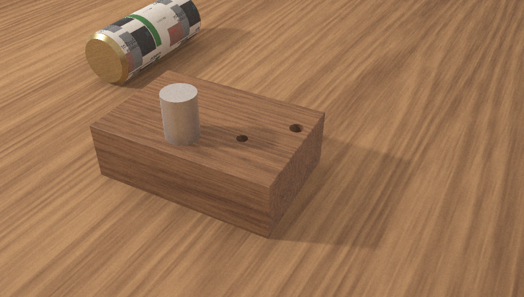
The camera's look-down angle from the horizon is 37 degrees.
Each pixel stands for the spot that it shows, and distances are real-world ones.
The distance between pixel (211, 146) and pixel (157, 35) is 0.21 m.
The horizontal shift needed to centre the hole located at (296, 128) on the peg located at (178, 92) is 0.08 m.
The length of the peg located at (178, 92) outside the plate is 0.03 m.
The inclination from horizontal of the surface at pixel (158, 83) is 0 degrees.
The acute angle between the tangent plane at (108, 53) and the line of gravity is 0 degrees.
